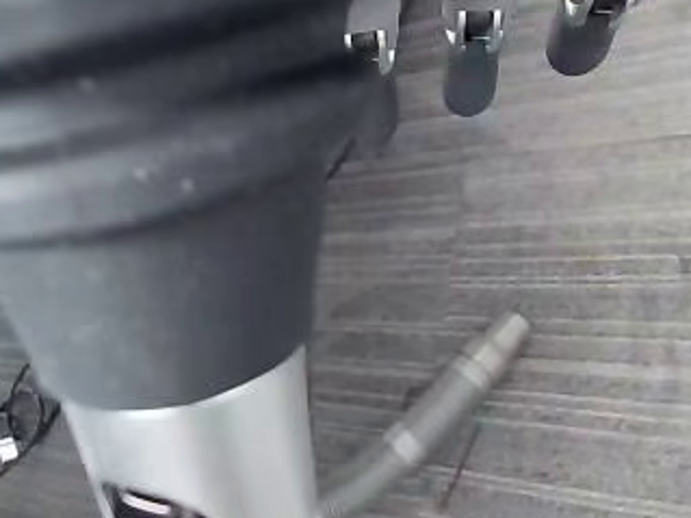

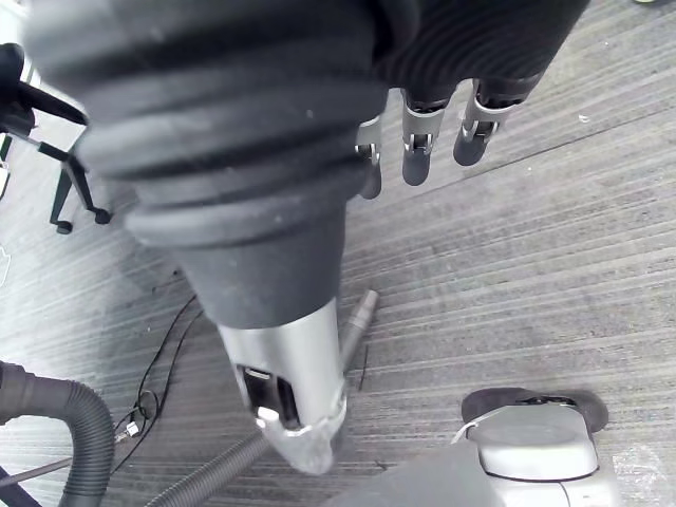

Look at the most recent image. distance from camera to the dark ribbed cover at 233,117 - 1.8 in
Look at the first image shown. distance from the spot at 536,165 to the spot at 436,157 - 4.3 in
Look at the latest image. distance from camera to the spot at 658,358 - 17.3 in
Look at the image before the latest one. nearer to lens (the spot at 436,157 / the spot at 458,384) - the spot at 458,384
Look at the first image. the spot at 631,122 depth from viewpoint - 26.3 in
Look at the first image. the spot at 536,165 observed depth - 27.3 in
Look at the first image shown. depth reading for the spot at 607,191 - 25.7 in
